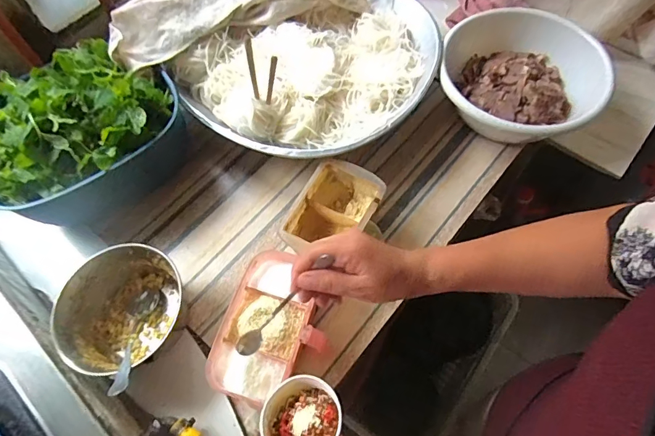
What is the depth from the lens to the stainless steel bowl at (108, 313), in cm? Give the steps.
Edges: (112, 246), (112, 378)
Physical size parallel to the image plane ≈ 17.2 cm
Size in the image = 378 - 246 = 132 px
Focal length ≈ 420 px
Distance from the camera = focal length * physical size / size in the image = 420 * 17.2 / 132 = 54.7 cm
